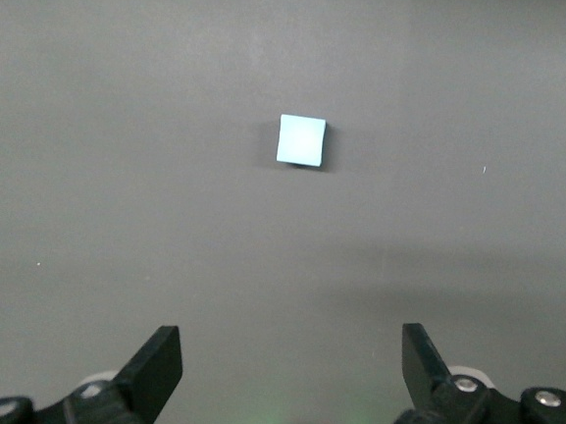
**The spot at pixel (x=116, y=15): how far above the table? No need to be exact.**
0 mm

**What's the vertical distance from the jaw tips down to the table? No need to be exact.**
422 mm

